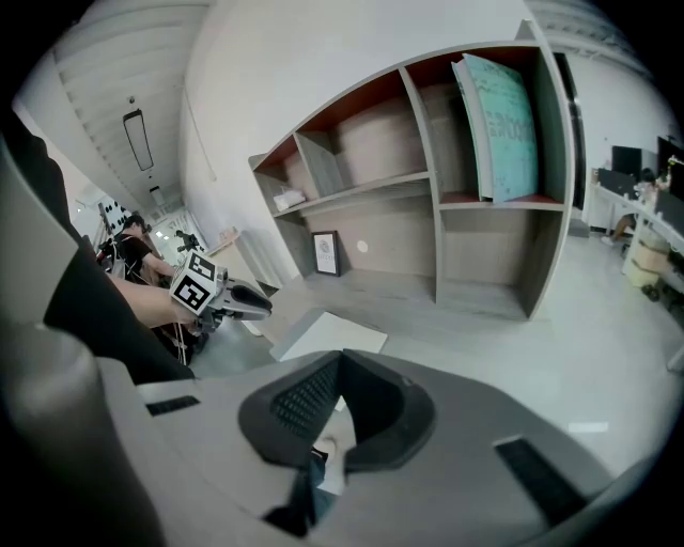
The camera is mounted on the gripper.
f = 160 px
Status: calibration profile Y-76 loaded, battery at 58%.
(1) Tell me how far into the scene the spot at [280, 193] sits, measured from the camera. [metres] No need to be exact. Tell me briefly.
Solution: Roughly 0.65 m.
(2) Estimate how far from the lens the spot at [375, 305] is. [metres] No need to be exact. Answer in a sentence.
Solution: I'd say 0.50 m.
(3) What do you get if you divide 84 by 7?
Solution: It comes to 12.
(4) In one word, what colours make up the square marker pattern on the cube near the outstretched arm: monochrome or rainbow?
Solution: Monochrome
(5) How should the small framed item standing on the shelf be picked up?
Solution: Gently, by the edges of its frame.
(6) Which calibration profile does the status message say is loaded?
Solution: The loaded calibration profile is Y-76.
(7) Guess how far the notebook @ [326, 334] is from the lens. [metres] No need to be exact. Tell me briefly.
Solution: Around 0.45 m.
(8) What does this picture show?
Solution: A fisheye view past a gripper's dark jaws shows a mostly empty wooden shelf unit in a white room, with a person's arm and another gripper at the left.
